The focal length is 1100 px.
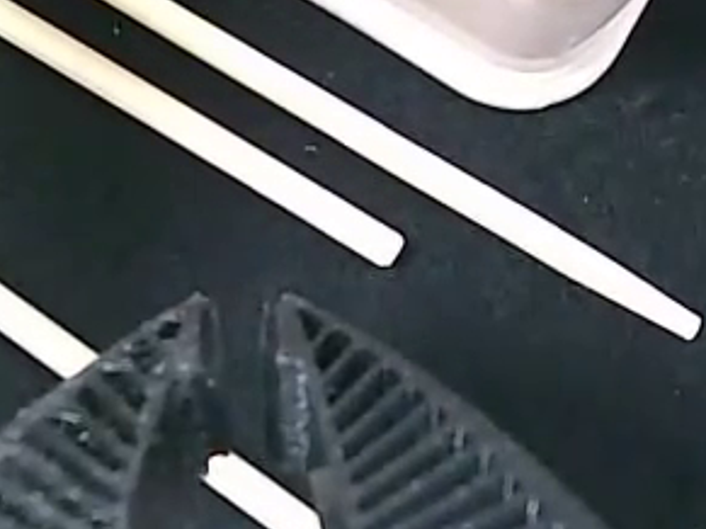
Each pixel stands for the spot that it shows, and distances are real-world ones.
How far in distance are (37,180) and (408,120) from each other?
0.06m

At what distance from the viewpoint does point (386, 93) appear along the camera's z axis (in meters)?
0.17

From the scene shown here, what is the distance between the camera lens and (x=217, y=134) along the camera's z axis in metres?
0.17

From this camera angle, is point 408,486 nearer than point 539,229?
Yes

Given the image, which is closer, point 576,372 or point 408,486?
point 408,486

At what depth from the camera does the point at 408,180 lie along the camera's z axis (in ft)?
0.56

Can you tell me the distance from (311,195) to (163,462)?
69 mm

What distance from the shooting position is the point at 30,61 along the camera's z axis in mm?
172

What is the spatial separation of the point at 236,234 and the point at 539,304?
0.05 meters

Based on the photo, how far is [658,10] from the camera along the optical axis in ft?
0.59

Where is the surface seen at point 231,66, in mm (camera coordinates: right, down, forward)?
(-19, -31, 173)

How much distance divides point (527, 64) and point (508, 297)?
0.117 ft

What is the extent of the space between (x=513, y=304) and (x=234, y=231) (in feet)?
0.14

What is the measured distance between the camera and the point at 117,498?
98 millimetres

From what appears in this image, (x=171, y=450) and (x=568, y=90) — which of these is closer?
(x=171, y=450)

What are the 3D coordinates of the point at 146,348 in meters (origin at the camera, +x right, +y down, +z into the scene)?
(-0.022, 0.009, 0.120)

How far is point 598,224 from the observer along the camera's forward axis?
172mm

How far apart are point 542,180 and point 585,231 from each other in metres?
0.01

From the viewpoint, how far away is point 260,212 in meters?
0.17

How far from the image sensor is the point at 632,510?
166 millimetres

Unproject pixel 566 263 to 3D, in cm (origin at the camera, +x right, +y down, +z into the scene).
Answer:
(3.3, 0.0, 17.1)
